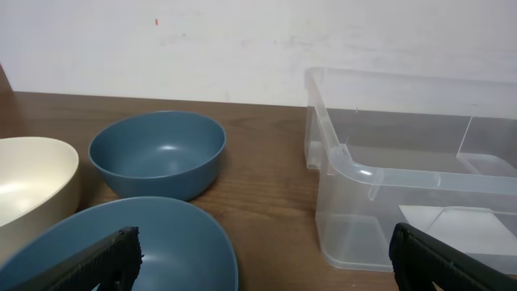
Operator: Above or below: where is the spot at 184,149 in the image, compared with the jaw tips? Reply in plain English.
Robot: The spot at 184,149 appears above the jaw tips in the image.
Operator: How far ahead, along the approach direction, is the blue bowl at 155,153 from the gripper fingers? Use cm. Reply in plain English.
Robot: Approximately 28.4 cm.
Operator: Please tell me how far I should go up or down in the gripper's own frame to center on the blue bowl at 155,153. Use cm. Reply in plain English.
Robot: The gripper's vertical error to the blue bowl at 155,153, expressed in its own frame, is 11.4 cm down.
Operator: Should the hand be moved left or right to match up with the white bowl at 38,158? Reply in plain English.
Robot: It's left for the white bowl at 38,158.
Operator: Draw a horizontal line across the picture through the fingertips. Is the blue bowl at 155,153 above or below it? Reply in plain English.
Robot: In the picture, the blue bowl at 155,153 is above the fingertips.
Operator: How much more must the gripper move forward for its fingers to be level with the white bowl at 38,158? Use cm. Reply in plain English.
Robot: Still 22.0 cm.
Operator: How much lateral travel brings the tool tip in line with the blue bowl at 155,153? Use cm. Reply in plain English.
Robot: Close to 16.0 cm left.
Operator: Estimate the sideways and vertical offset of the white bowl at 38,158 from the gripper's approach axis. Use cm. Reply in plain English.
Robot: It's 28.5 cm left and 8.9 cm down in the gripper's frame.
